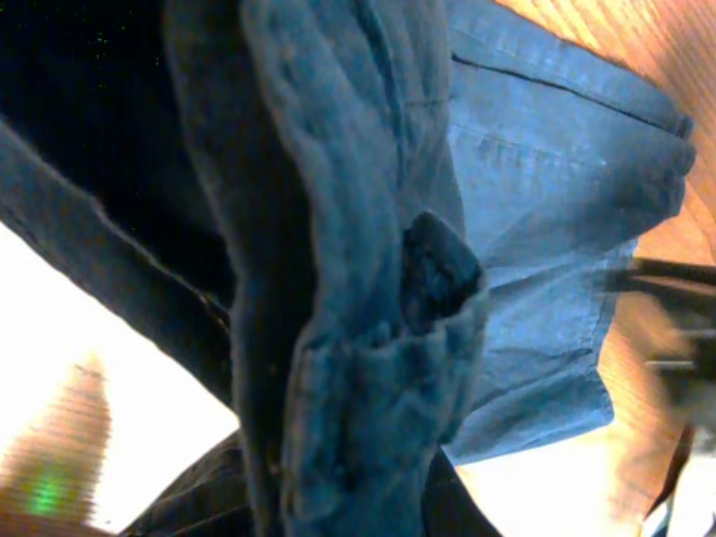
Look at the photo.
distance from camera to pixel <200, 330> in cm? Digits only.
26.2
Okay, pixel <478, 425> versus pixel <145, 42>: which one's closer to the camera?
pixel <145, 42>
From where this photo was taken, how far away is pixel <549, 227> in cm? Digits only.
33.5
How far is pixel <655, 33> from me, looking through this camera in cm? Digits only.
30.8
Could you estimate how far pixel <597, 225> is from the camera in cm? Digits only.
34.8
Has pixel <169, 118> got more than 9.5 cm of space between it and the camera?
Yes
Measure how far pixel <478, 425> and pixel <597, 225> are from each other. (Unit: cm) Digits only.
18.0
